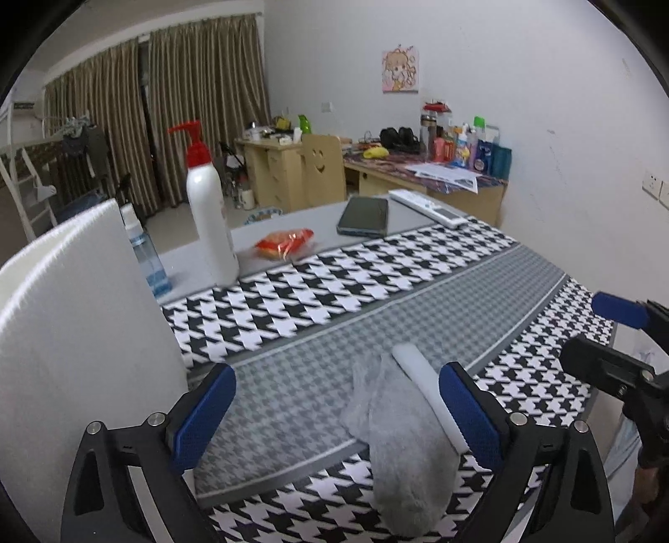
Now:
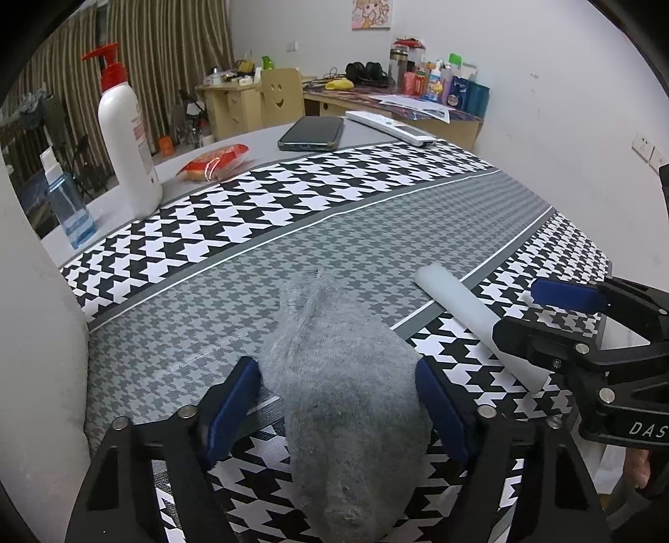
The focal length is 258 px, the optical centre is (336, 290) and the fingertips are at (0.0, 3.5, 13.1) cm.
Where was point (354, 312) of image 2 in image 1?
[406, 384]
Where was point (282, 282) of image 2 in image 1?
[359, 357]
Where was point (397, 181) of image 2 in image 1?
[438, 268]
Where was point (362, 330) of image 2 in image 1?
[413, 396]
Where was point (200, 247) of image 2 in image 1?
[288, 324]
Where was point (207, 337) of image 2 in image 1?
[307, 395]
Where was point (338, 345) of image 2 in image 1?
[398, 406]
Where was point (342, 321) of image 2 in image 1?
[399, 391]
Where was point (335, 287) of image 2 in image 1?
[393, 368]
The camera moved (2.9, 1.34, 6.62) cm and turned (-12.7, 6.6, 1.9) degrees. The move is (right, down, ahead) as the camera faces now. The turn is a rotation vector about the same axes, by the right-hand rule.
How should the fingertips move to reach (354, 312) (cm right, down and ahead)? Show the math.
Same point in image 1: (406, 384)
Lens distortion: too large to triangulate
Depth ~ 13.3 cm
Right of the camera = (x - centre x) * depth / focal length = (354 - 336) * 13.3 / 258 = 0.9 cm
Down from the camera = (y - centre y) * depth / focal length = (312 - 290) * 13.3 / 258 = 1.1 cm
From the fingertips = (right, down, depth) - fingertips = (0.9, 1.1, 13.3) - (0.0, 3.5, 13.1) = (0.9, -2.4, 0.2) cm
Between the fingers? no
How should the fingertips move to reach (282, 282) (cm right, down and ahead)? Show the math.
Same point in image 1: (359, 357)
Lens distortion: small
Without the rotation = (359, 357) rotated by (12.7, -6.6, -1.9) degrees = (330, 298)
Shift in x = 330 - 282 = 48 px
Pixels from centre = 330 - 336 = -6 px
Depth = (focal length * move right - pixels from centre * move ahead) / shift = (258 * 2.9 - (-6) * 6.62) / 48 = (748.2 - (-39.72)) / 48 = 787.92 / 48 = 16.4 cm
Right of the camera = (x - centre x) * depth / focal length = (282 - 336) * 16.4 / 258 = -3.4 cm
Down from the camera = (y - centre y) * depth / focal length = (282 - 290) * 16.4 / 258 = -0.5 cm
From the fingertips = (right, down, depth) - fingertips = (-3.4, -0.5, 16.4) - (0.0, 3.5, 13.1) = (-3.4, -4.0, 3.3) cm
Between the fingers? no
